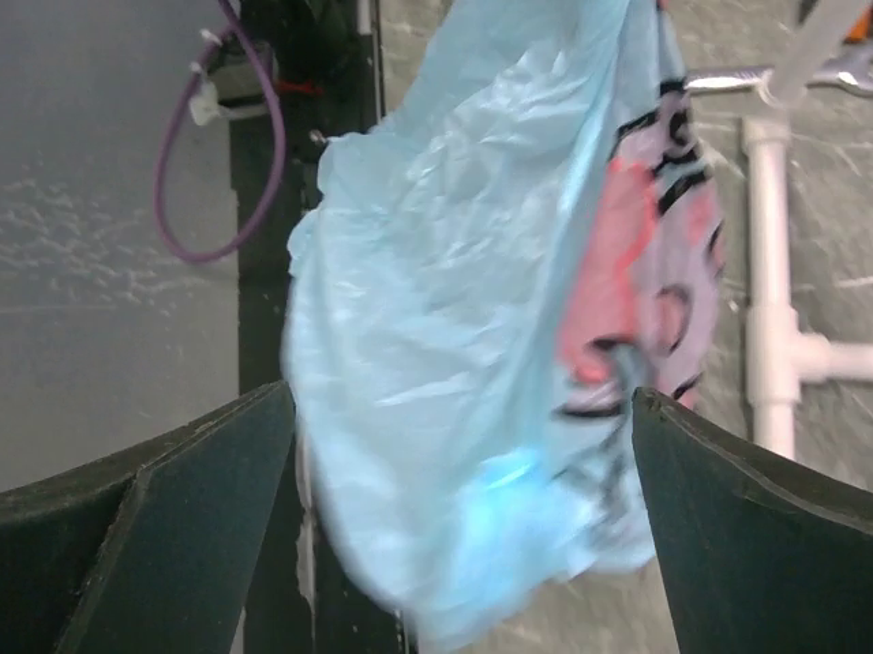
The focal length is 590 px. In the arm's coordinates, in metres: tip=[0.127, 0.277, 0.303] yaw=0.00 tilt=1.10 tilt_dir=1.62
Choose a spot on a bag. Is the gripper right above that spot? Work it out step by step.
Bag: pixel (506, 262)
Where the gripper would land: (474, 411)
Offset right in the picture ≈ 0.012 m
Offset up in the picture ≈ 0.045 m
Picture right, in the arm's axes = (cos(yaw), sin(yaw)) = (cos(0.00), sin(0.00)) = (1.000, 0.000)
Picture up, in the arm's axes = (-sin(yaw), cos(yaw)) = (0.000, 1.000)
Move = offset right * picture right + offset up * picture up = 0.012 * (1.000, 0.000) + 0.045 * (0.000, 1.000) = (0.012, 0.045) m
New position = tip + move = (0.127, 0.277) + (0.012, 0.045) = (0.139, 0.322) m
Length of the move = sqrt(0.012^2 + 0.045^2) = 0.047 m
Lined up (within 0.02 m)? 0.047 >= 0.02, so no
